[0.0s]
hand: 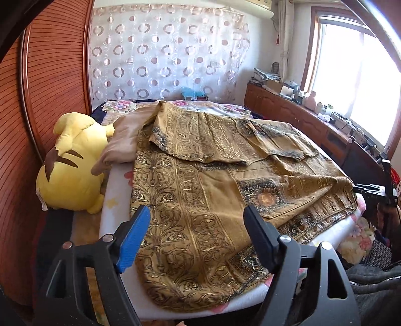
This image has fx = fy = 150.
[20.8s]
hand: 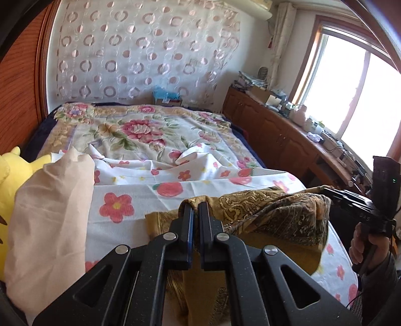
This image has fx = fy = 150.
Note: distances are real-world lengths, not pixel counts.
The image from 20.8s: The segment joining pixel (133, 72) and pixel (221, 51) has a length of 42.4 inches.
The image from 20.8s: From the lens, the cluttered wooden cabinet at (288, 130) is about 48.0 inches away.
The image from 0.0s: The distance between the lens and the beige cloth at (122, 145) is 10.2 inches.
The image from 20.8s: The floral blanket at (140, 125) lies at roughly 34.8 inches from the camera.
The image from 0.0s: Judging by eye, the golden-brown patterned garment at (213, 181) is 10.1 inches from the camera.
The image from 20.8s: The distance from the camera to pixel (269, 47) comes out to 58.5 inches.
